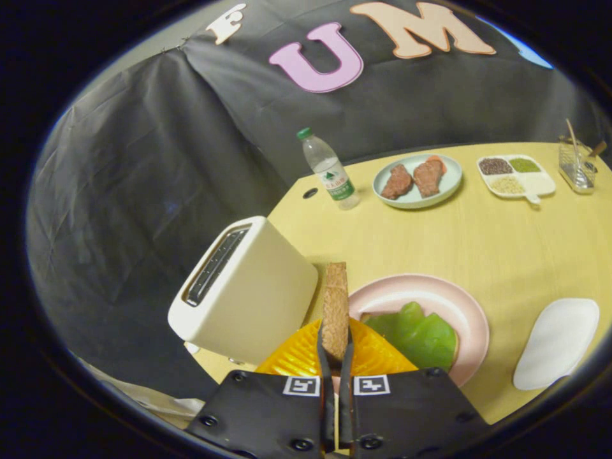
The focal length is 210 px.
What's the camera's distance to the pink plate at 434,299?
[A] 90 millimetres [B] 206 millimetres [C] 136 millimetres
B
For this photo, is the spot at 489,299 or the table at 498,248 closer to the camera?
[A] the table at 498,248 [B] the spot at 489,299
B
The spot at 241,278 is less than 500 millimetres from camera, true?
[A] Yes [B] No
A
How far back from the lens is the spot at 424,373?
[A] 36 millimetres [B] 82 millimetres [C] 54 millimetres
C
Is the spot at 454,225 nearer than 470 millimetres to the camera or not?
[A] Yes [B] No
A
